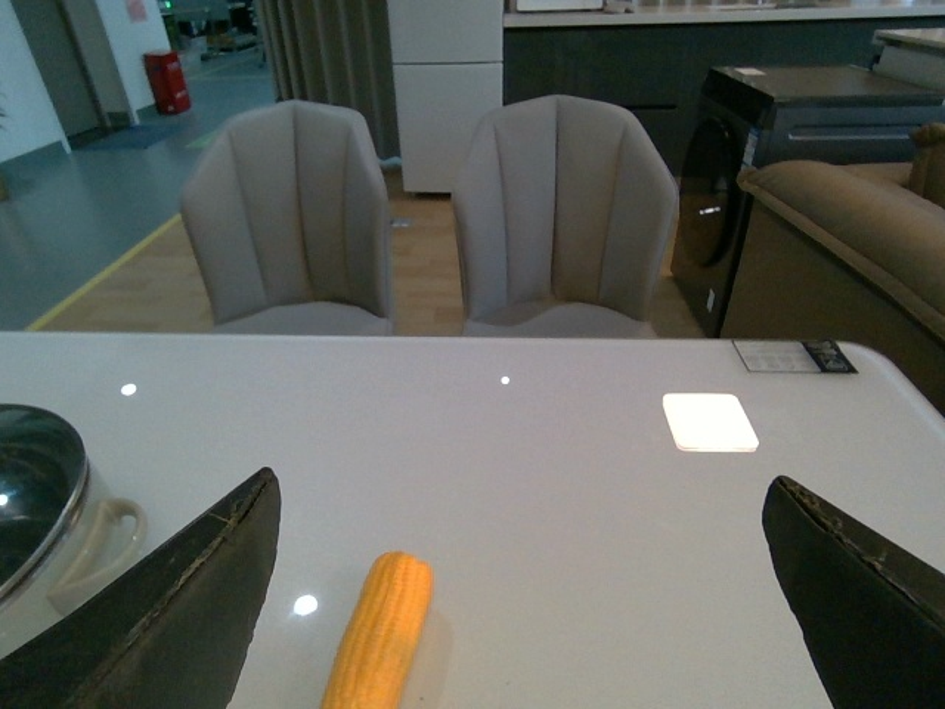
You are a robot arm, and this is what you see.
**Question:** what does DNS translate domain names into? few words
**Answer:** IP addresses

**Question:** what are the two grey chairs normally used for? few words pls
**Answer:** sitting on

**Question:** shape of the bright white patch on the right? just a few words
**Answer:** square with rounded corners

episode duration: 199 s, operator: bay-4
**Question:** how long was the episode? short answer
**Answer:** 199 s

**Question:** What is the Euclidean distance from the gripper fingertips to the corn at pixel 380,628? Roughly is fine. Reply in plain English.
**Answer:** Distance from the fingertips to the corn at pixel 380,628: 33 cm.

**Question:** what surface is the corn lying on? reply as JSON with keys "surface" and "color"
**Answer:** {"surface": "table", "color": "white"}

